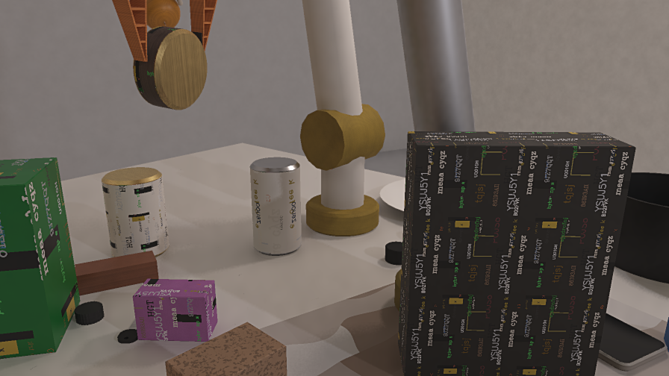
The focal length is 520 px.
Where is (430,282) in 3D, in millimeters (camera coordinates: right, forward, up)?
(78, 418, -76)

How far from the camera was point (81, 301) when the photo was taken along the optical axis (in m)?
0.576

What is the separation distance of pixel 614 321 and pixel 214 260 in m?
0.469

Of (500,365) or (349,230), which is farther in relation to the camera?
(349,230)

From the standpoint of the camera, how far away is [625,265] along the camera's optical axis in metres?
0.650

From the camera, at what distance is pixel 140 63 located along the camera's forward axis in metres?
0.517

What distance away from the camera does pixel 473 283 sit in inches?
16.43

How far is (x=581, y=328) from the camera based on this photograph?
1.405 feet

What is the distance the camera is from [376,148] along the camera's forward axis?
2.521 feet

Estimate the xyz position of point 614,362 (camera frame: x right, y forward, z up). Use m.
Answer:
(0.252, 0.463, -0.157)

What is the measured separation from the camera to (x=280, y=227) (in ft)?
2.219

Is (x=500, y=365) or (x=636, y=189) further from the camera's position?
(x=636, y=189)

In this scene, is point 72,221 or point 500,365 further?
point 72,221

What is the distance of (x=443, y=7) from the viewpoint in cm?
45.3

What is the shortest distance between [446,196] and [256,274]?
0.320 meters

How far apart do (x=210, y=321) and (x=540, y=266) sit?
12.20 inches

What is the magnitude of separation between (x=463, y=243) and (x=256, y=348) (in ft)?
0.580

